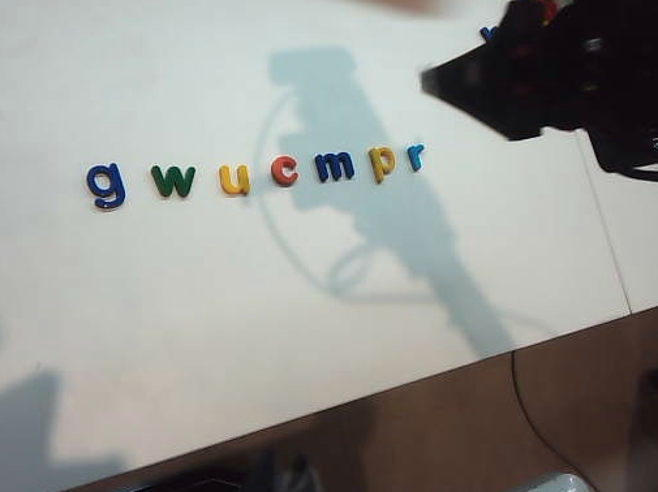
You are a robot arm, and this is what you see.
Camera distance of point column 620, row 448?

162.6 centimetres.

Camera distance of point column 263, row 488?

8.6 centimetres.

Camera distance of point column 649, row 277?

66.1 centimetres.

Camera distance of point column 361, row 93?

55.4 centimetres.

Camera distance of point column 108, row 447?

40.2 centimetres.

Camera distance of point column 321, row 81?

53.8 centimetres.

